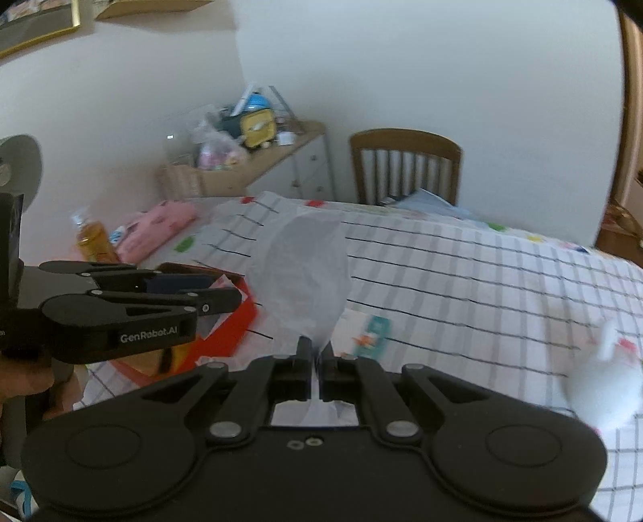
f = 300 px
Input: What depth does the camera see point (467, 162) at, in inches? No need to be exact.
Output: 41 inches
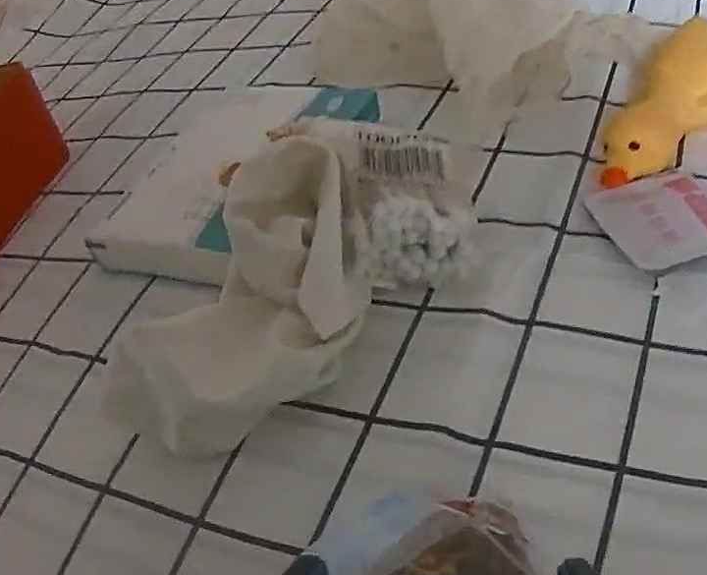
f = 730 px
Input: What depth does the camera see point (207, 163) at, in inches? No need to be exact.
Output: 12 inches
